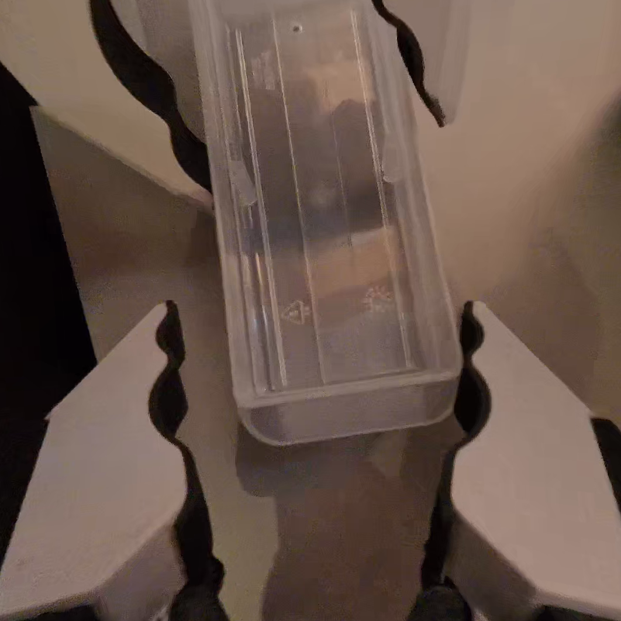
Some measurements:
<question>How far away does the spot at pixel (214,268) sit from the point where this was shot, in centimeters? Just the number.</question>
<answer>16.6</answer>
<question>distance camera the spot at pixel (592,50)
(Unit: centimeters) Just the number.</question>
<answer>16.1</answer>
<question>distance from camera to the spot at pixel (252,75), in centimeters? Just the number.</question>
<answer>17.4</answer>
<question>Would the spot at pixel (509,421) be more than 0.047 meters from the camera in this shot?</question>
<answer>yes</answer>
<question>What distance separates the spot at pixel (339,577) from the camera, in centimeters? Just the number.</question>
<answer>14.3</answer>
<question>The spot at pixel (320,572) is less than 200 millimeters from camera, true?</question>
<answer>yes</answer>
